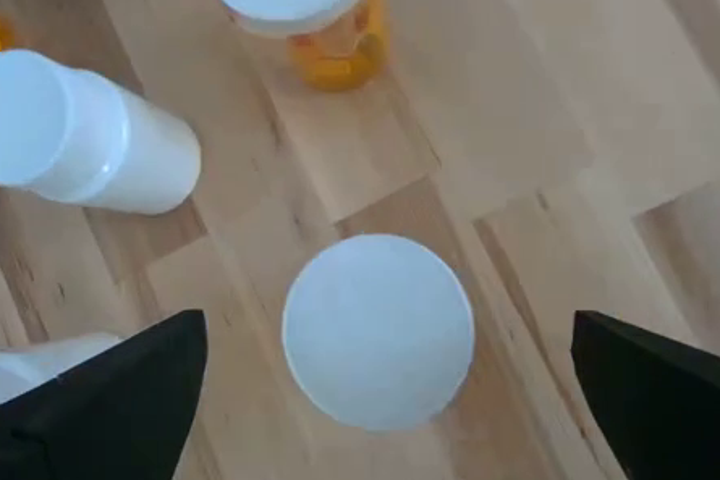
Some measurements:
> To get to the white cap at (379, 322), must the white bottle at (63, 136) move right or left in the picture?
right
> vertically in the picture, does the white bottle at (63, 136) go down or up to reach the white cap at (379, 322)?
down
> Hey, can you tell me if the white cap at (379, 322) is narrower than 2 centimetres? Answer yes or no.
no
